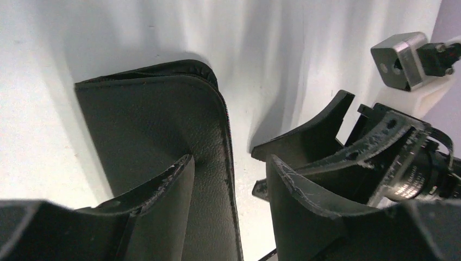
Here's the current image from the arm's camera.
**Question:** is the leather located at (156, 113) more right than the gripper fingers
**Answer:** No

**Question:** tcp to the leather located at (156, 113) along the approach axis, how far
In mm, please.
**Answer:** 28mm

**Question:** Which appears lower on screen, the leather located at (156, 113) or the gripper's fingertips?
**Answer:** The gripper's fingertips

